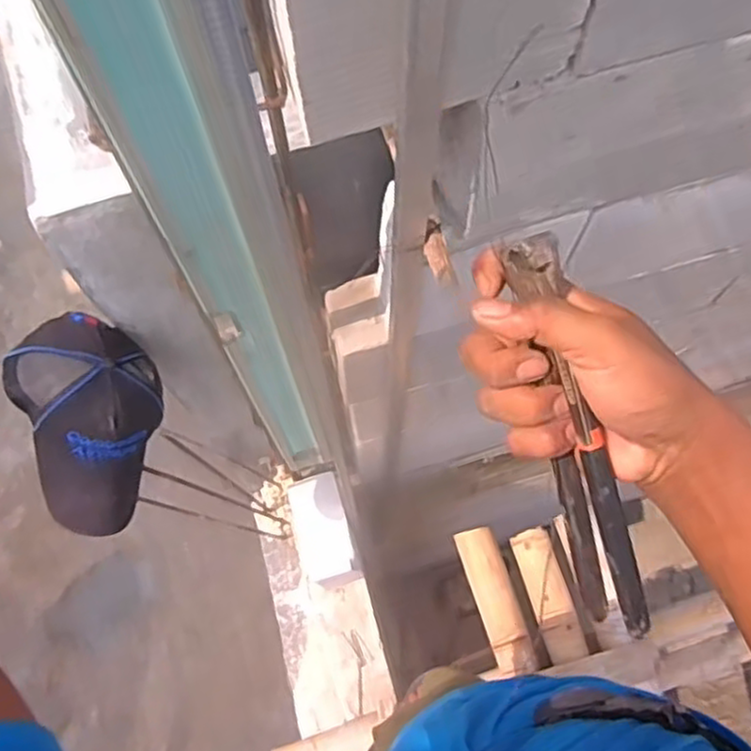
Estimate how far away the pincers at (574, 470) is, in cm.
39.4
